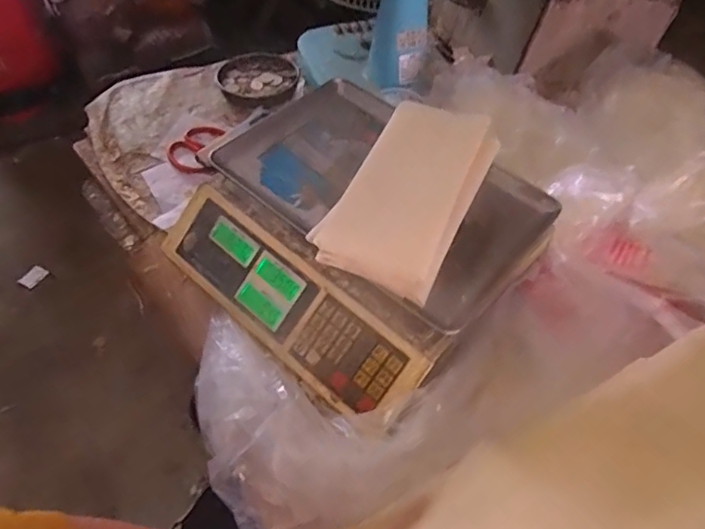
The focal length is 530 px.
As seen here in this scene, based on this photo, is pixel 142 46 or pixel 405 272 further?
pixel 142 46

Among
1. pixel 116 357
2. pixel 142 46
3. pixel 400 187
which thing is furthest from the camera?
pixel 142 46

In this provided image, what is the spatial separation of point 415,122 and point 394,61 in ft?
0.712

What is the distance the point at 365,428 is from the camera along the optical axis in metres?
0.497

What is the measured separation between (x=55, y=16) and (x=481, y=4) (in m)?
1.139

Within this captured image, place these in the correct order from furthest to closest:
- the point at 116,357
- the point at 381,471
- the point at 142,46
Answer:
the point at 142,46, the point at 116,357, the point at 381,471

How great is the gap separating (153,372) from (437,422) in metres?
0.707

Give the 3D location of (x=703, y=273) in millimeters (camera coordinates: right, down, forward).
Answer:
(428, 12, 660)

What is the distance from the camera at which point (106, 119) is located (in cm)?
83.1

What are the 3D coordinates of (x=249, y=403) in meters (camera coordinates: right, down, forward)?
(-0.095, 0.127, 0.487)

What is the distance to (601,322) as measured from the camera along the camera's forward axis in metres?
0.629

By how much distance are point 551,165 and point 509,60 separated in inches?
11.09

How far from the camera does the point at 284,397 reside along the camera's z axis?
1.595ft

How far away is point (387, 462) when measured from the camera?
482mm

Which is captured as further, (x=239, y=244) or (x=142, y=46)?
(x=142, y=46)

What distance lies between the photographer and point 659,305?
65.1 centimetres

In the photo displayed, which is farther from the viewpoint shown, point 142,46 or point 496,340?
point 142,46

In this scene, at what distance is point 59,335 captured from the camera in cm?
107.6

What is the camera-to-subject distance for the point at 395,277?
19.24 inches

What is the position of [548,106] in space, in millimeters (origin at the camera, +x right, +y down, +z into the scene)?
(252, -204, 695)

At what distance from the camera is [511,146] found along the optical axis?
65.2 cm

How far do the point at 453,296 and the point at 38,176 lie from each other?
1.307 meters
